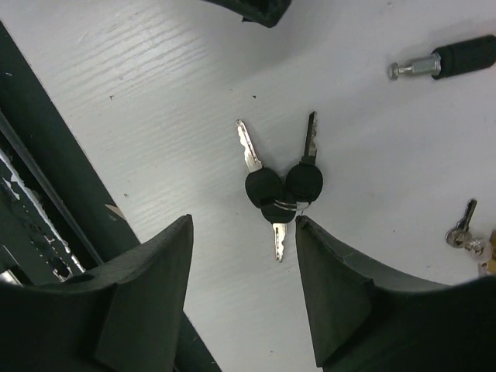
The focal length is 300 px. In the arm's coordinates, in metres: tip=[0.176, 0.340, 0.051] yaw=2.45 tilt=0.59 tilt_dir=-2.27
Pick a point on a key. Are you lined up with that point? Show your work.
Key: at (304, 180)
Spot straight below the gripper: (244, 194)
Gap right in the picture ≈ 0.036 m
Gap up in the picture ≈ 0.012 m
Picture right, in the arm's axes = (cos(yaw), sin(yaw)) = (cos(2.45), sin(2.45)) = (-0.770, 0.638)
Picture up, in the arm's axes = (-sin(yaw), cos(yaw)) = (-0.638, -0.770)
Move = gap right × picture right + gap up × picture up = 0.036 × (-0.770, 0.638) + 0.012 × (-0.638, -0.770) = (-0.035, 0.014) m
Goal = tip + move = (0.176, 0.340) + (-0.035, 0.014) = (0.141, 0.354) m
Length of the move = √((-0.035)² + 0.014²) = 0.038 m
Lined up (within 0.02 m)? 0.038 ≥ 0.02, so no
